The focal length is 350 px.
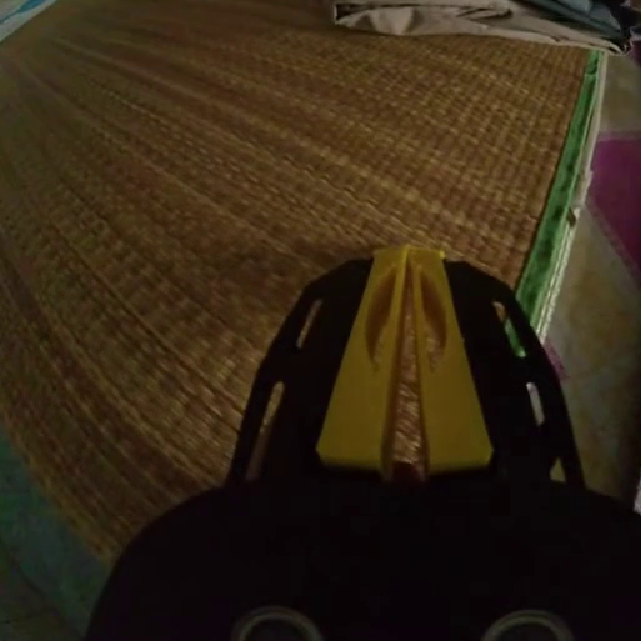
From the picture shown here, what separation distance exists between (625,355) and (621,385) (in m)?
0.023

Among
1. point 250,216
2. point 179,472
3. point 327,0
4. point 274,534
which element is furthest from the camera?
point 327,0

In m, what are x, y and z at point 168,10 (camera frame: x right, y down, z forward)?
(-0.250, -0.404, 0.359)

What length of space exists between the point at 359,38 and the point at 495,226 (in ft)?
0.832

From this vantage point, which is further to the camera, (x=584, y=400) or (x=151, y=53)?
(x=151, y=53)

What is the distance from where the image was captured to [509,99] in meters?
0.239

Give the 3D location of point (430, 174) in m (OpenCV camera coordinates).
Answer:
(0.073, -0.099, 0.218)

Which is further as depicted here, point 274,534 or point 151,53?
point 151,53

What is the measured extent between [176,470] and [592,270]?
0.304 m

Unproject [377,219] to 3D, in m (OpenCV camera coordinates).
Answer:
(0.034, -0.062, 0.211)

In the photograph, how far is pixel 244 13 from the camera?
1.076 ft

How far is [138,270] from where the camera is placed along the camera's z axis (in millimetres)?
218

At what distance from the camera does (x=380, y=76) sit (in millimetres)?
259

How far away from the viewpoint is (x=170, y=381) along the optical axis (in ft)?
0.632

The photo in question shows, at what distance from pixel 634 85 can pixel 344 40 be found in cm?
39.7

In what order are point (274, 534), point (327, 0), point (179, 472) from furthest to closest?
point (327, 0), point (179, 472), point (274, 534)

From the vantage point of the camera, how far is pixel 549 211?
0.201 meters

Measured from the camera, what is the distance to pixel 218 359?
19.4cm

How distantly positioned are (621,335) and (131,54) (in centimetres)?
56.9

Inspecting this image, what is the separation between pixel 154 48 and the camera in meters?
0.319

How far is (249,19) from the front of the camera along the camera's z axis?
320 millimetres

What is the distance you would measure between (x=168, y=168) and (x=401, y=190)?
0.176 m
